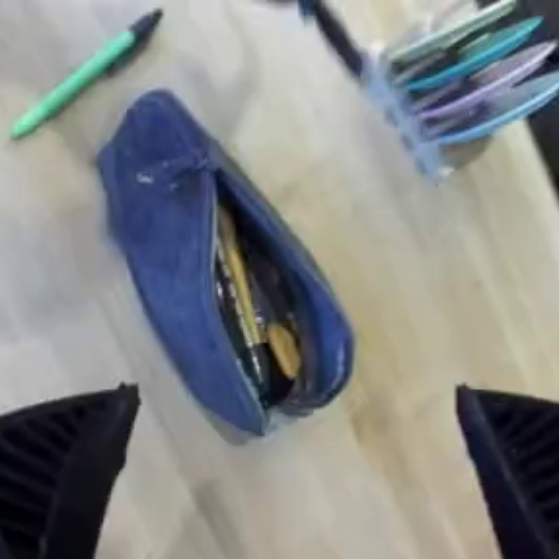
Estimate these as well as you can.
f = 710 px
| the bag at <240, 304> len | 0.23m. |
